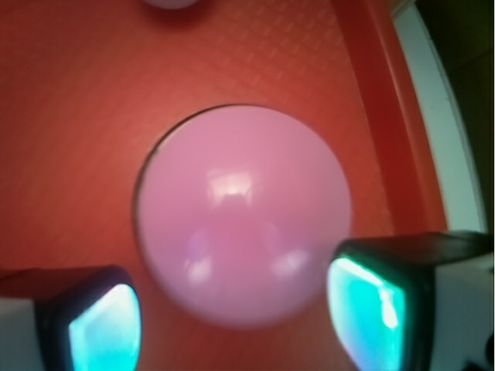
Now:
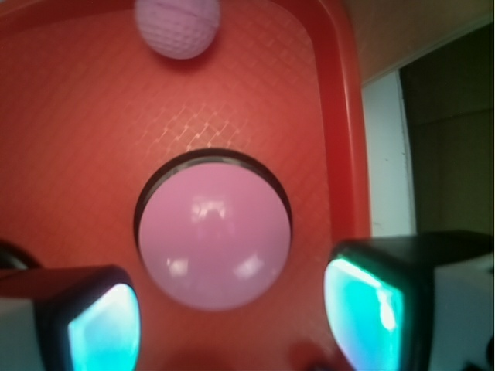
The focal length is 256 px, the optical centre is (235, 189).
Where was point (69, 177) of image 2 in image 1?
[54, 167]
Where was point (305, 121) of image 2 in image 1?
[332, 68]
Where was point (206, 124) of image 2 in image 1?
[215, 83]
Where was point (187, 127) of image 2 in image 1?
[191, 89]
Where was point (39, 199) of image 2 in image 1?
[20, 199]
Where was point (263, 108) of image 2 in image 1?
[280, 58]
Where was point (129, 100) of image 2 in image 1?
[119, 68]
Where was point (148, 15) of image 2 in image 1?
out of view
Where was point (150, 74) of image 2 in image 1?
[141, 35]
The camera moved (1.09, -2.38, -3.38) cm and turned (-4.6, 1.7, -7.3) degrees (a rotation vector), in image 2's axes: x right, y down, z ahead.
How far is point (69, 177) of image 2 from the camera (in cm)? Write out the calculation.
Match in image 1: (54, 167)
Lens distortion: too large to triangulate
Depth by eye ≈ 14.8 cm
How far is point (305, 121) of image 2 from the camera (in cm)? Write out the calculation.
Match in image 1: (332, 68)
Lens distortion: small
Without the rotation = (332, 68) rotated by (4.6, -1.7, 7.3) degrees = (343, 57)
Shift in y = 57 - 121 = -64 px
Pixels from centre = 57 - 189 = -132 px
Depth = (focal length · move down - pixels from centre · move ahead) / shift = (256 · (-2.38) - (-132) · (-3.38)) / (-64) = (-609.28 - 446.16) / (-64) = -1055.44 / (-64) = 16.5 cm
